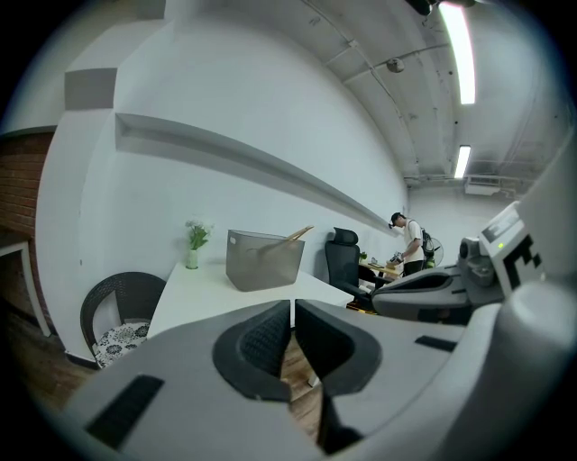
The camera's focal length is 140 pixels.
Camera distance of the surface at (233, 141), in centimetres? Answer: The distance from the camera to the surface at (233, 141) is 67.2 cm.
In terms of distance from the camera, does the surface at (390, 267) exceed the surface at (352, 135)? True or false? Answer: True
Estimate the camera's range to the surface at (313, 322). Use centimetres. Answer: The distance between the lens and the surface at (313, 322) is 7.9 cm.
